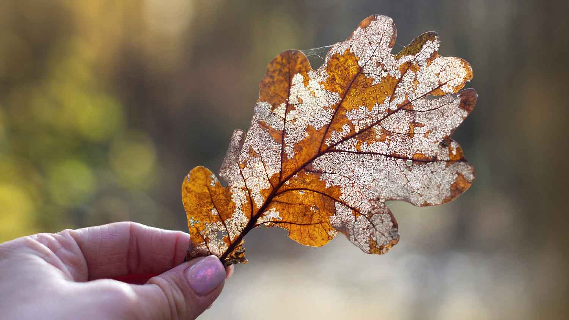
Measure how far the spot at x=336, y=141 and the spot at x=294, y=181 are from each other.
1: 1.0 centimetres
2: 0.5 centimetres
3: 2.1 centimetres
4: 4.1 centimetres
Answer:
3
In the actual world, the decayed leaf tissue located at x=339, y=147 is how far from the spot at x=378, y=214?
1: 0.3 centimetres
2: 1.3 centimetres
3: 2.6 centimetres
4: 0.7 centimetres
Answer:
3
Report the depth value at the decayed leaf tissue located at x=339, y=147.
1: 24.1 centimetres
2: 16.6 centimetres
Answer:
2
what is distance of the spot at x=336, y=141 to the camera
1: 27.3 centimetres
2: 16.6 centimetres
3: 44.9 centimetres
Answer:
2
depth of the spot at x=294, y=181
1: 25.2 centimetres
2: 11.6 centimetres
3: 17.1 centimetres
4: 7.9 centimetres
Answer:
3
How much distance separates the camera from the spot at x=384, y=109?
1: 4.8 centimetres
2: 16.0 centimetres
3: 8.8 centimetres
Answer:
2
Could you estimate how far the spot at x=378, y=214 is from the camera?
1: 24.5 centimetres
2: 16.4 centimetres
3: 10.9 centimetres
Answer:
2
